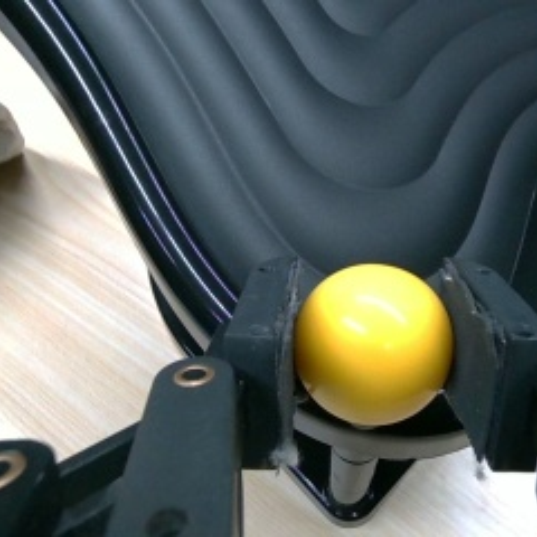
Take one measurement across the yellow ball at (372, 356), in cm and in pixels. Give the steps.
Actual size ≈ 3.0 cm
Edge pixels: (372, 265), (372, 426)
Size in the image = 426 - 265 = 161 px
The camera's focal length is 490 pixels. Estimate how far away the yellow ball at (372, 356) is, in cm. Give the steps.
Depth = focal length * actual size / size in the image = 490 * 3.0 / 161 = 9.1 cm
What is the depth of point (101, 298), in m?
0.26
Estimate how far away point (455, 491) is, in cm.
20.7
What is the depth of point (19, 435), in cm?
21.8
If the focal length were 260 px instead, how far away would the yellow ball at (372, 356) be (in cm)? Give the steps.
Depth = focal length * actual size / size in the image = 260 * 3.0 / 161 = 4.8 cm
